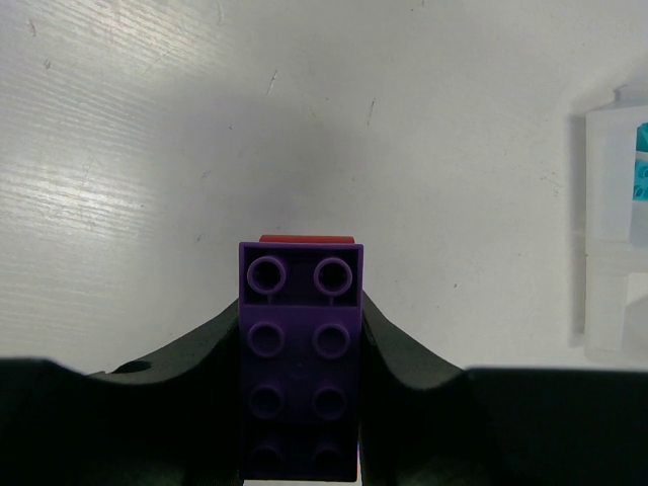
far object pixel [430, 322] vs pixel [261, 165]	Pixel [430, 322].
camera depth of pixel [474, 71]	26.2 cm.
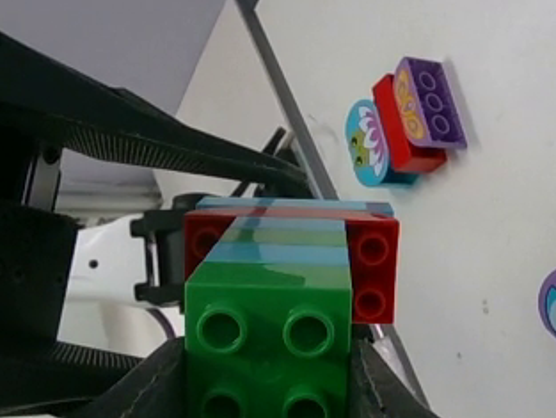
far object pixel [283, 299] vs pixel [199, 31]	Pixel [199, 31].
camera depth of pixel [201, 153]	16.6 cm.
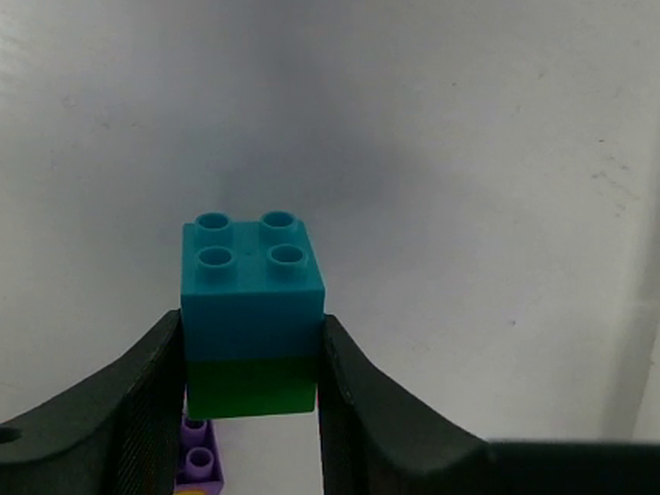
far object pixel [54, 415] vs pixel [161, 26]	Pixel [161, 26].
camera depth of pixel [91, 181]	16.1 cm.
